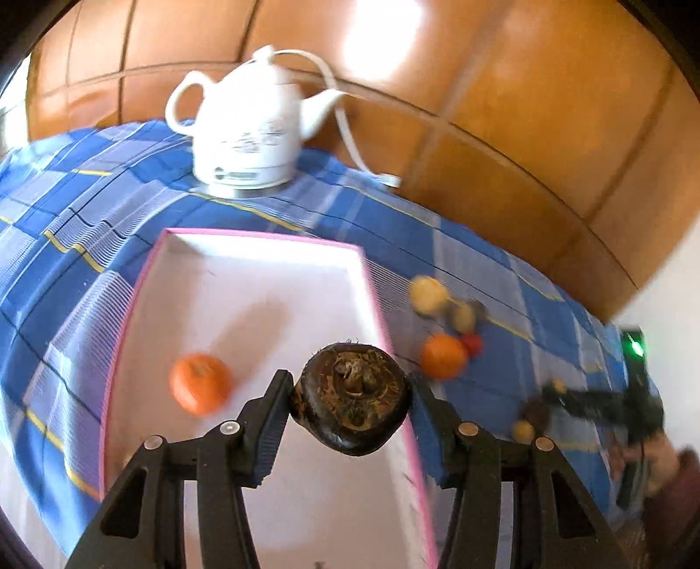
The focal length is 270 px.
The Euclidean distance from pixel (482, 419) to the white ceramic kettle @ (245, 127) measures 39.9 centimeters.
The Euclidean distance from pixel (227, 332) to pixel (248, 82) measures 27.8 centimeters.
The Euclidean distance from pixel (380, 521) to pixel (437, 192) measures 50.3 centimeters.
